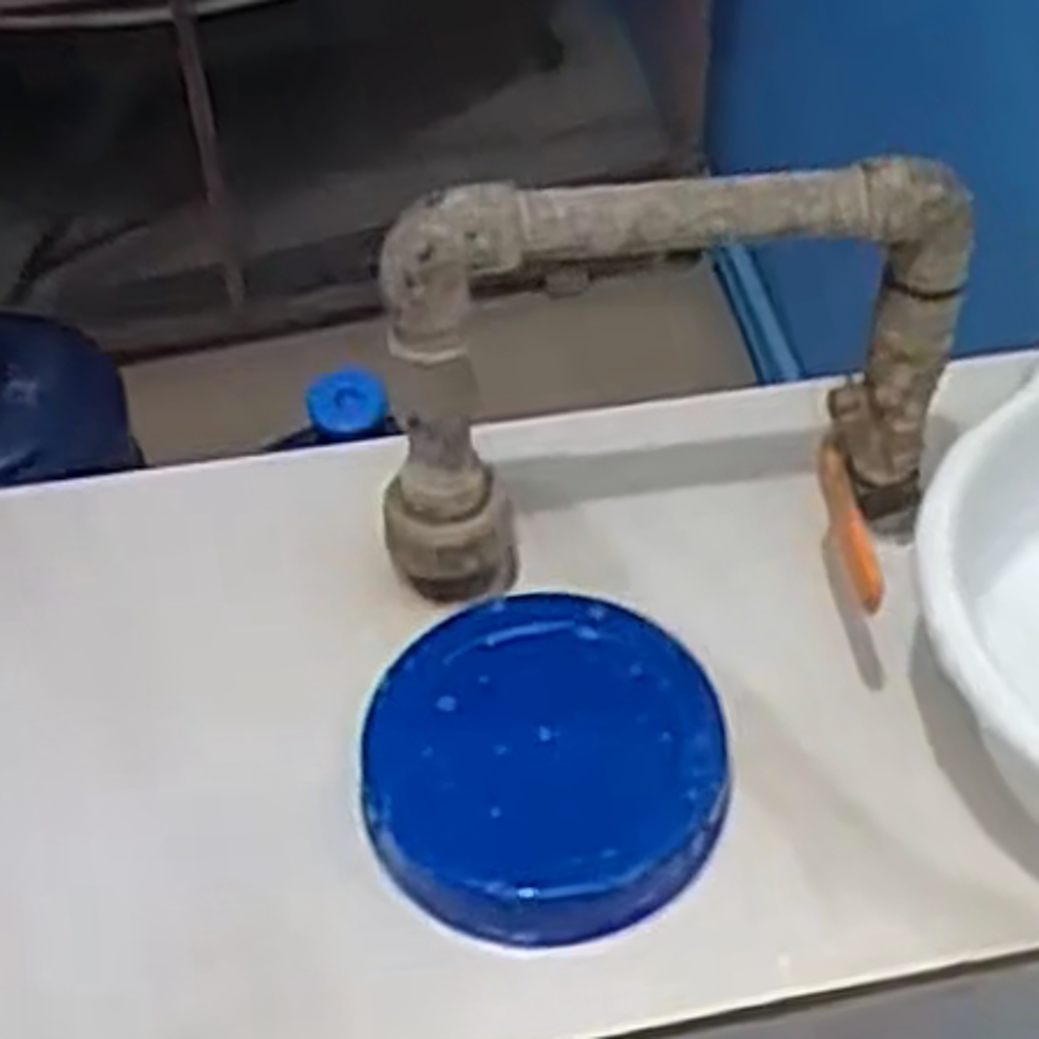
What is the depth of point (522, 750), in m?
0.541
